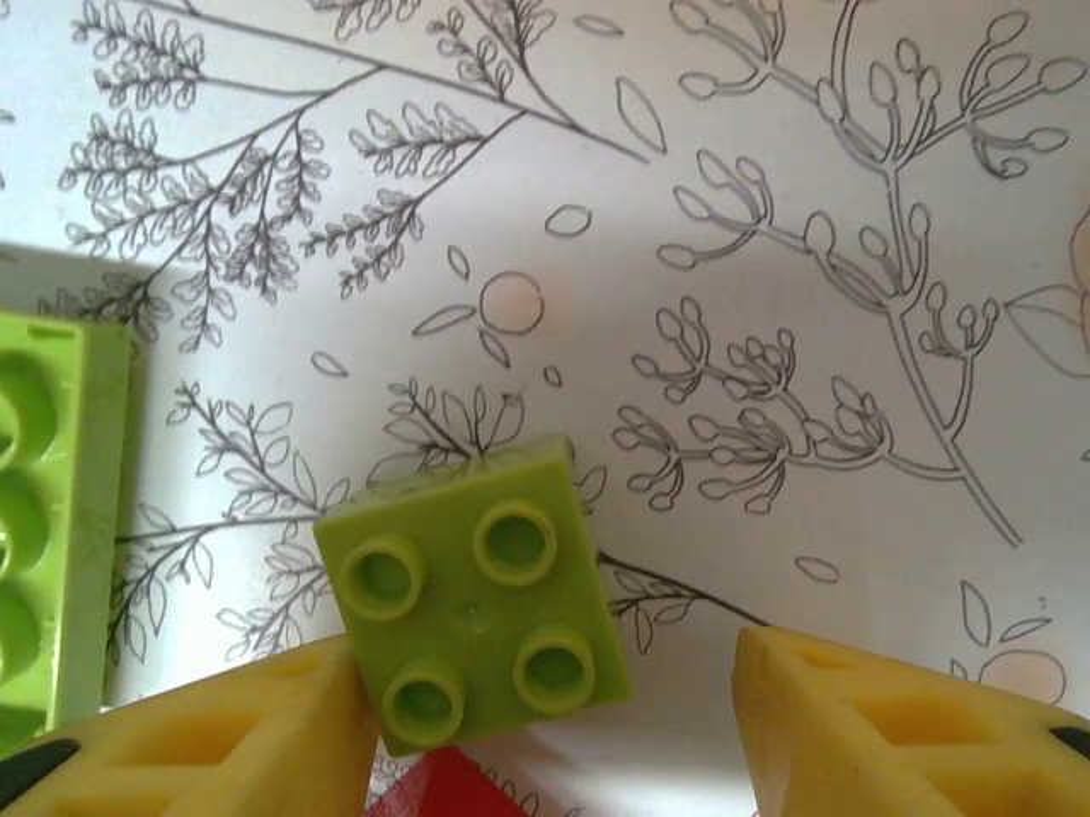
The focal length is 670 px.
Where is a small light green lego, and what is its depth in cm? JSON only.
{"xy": [470, 594], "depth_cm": 7.9}
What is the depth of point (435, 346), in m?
0.10
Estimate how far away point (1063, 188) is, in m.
0.09
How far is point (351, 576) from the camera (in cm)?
7.6
